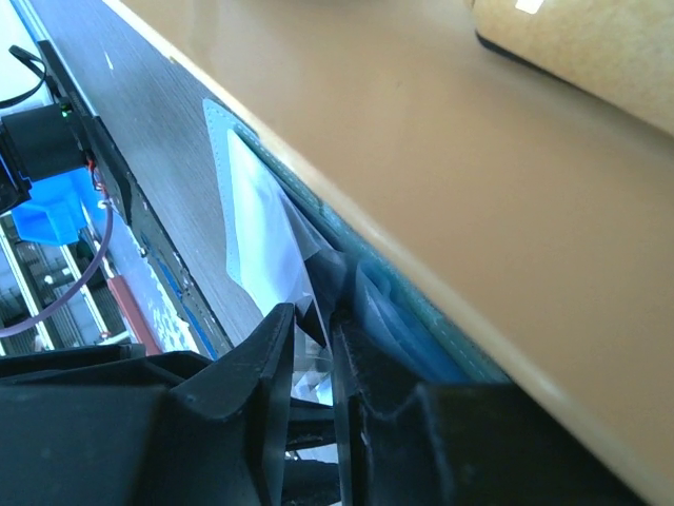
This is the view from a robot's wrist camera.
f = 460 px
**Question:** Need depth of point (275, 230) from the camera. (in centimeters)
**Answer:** approx. 14.4cm

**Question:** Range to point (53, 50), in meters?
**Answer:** approx. 0.431m

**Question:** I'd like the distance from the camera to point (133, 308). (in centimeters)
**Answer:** approx. 76.0cm

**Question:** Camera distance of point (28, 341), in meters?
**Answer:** approx. 3.592m

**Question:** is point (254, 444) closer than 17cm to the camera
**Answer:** yes

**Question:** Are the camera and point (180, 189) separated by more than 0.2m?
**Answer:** yes

